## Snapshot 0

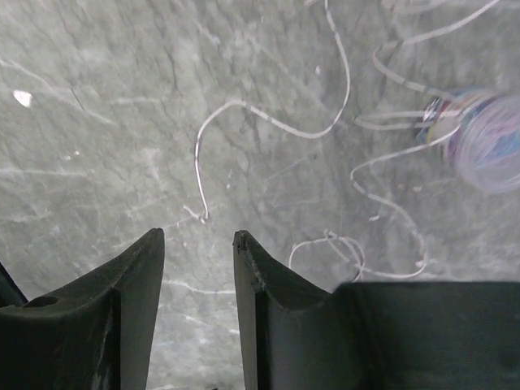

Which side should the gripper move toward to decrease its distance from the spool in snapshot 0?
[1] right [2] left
[1] right
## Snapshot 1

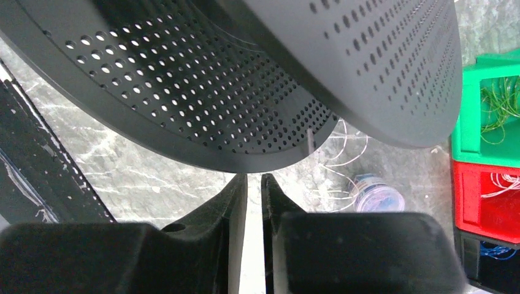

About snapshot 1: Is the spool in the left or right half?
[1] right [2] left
[1] right
